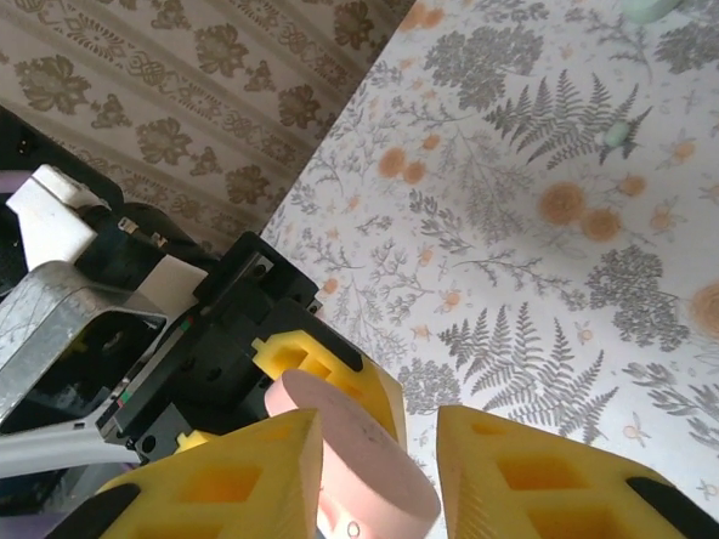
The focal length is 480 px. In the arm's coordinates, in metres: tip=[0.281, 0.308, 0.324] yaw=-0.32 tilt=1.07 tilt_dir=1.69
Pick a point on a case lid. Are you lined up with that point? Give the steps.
Case lid: at (352, 453)
Going straight down, the gripper lands at: (662, 466)
Error right in the image ≈ -0.022 m
Error up in the image ≈ -0.003 m
Image right, in the arm's axes = (cos(yaw), sin(yaw)) = (cos(-0.32), sin(-0.32)) = (0.949, -0.315)
Image up, in the arm's axes = (-sin(yaw), cos(yaw)) = (0.315, 0.949)
Move = error right × image right + error up × image up = -0.022 × (0.949, -0.315) + (-0.003) × (0.315, 0.949) = (-0.022, 0.004) m
Target = tip + move = (0.281, 0.308) + (-0.022, 0.004) = (0.259, 0.312) m
Length of the move = √((-0.022)² + 0.004²) = 0.022 m
Lined up (within 0.02 m)? 0.022 ≥ 0.02, so no
